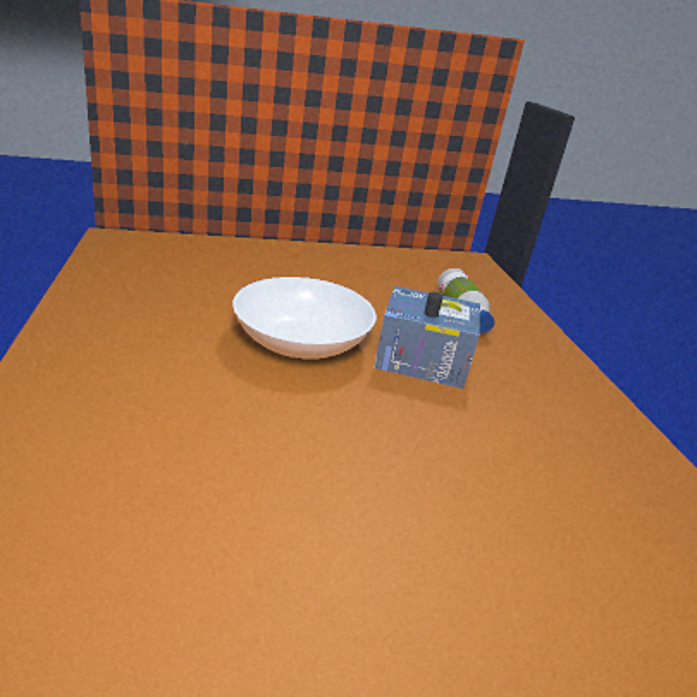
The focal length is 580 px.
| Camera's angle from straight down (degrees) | 60 |
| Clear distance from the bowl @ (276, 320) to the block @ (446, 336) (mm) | 11 |
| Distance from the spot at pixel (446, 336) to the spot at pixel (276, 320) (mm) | 235 |
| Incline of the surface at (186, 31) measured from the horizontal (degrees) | 90 |
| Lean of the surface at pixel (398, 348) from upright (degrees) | 0 |
